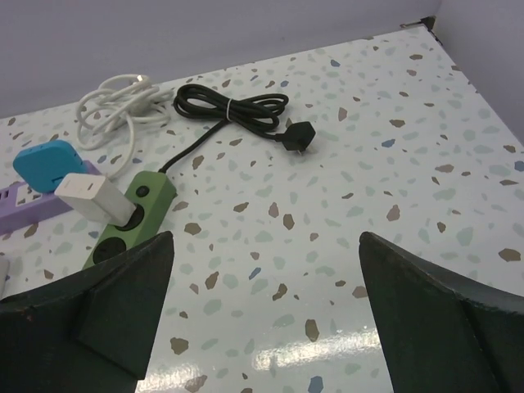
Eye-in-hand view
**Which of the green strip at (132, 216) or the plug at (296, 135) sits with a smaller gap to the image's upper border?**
the plug

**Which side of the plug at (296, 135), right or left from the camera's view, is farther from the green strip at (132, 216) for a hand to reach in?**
right

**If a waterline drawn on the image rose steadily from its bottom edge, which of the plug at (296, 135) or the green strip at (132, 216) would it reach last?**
the plug

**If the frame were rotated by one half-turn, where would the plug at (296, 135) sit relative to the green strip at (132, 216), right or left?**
left

